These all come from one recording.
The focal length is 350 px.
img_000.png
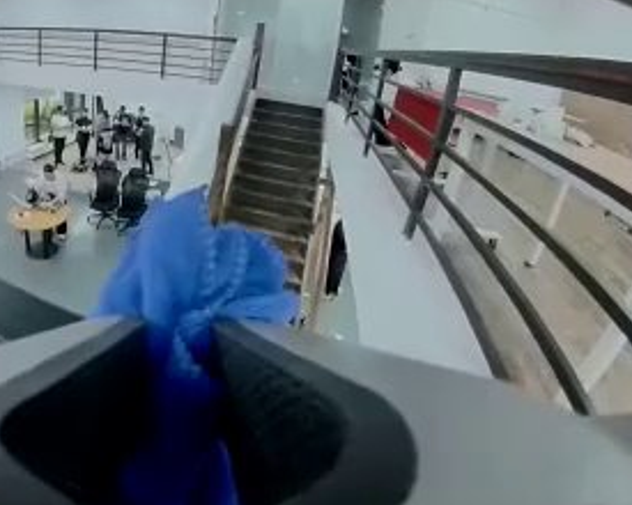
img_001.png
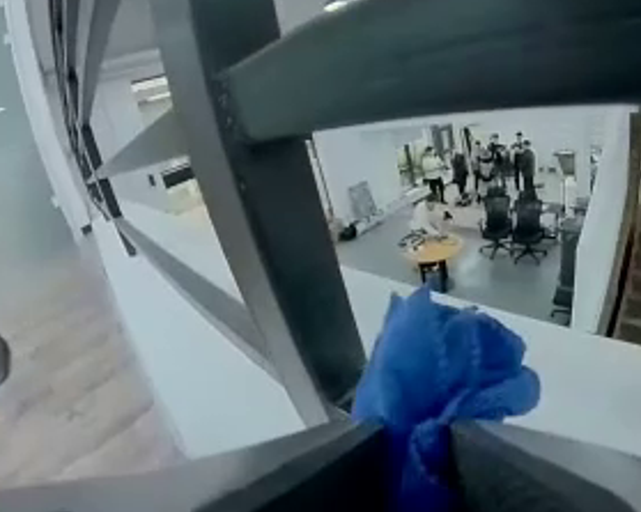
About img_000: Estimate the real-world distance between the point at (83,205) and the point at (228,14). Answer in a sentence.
The real-world distance between the point at (83,205) and the point at (228,14) is approximately 5.25 m.
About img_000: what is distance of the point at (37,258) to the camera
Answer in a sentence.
The range from the camera to the point at (37,258) is 4.40 m.
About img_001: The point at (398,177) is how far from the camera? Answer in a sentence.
The distance between the lens and the point at (398,177) is 9.46 m.
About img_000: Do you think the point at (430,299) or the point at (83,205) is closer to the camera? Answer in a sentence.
In the depth comparison of the point at (430,299) and the point at (83,205), the closer one is the point at (430,299).
